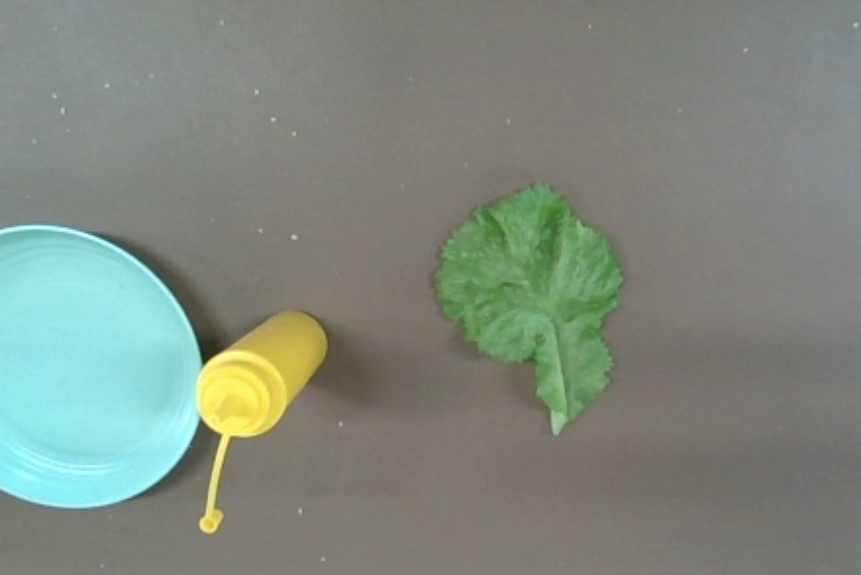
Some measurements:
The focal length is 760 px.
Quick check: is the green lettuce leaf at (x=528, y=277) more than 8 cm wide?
yes
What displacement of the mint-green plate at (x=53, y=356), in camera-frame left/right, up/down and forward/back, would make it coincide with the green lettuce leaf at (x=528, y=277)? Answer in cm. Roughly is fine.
right 33 cm, up 5 cm, back 1 cm
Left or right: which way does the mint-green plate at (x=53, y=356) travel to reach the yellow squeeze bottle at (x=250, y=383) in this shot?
right
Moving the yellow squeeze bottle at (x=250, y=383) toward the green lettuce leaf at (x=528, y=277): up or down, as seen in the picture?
up
